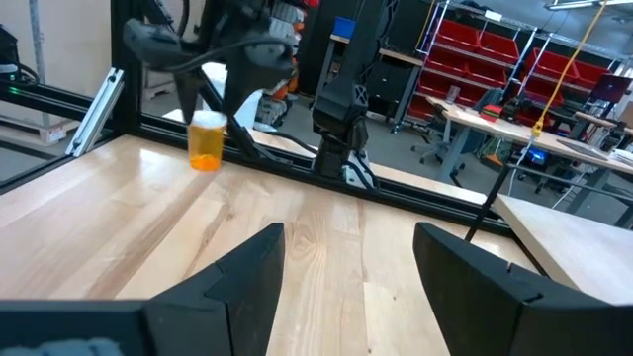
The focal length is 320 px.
point (x=209, y=238) camera distance (millimeters) = 379
d(point (x=571, y=91), point (x=499, y=223)) (millimeters) = 4320
depth to point (x=361, y=291) (millimeters) = 368
point (x=582, y=23) depth from viewpoint (millimeters) = 3851
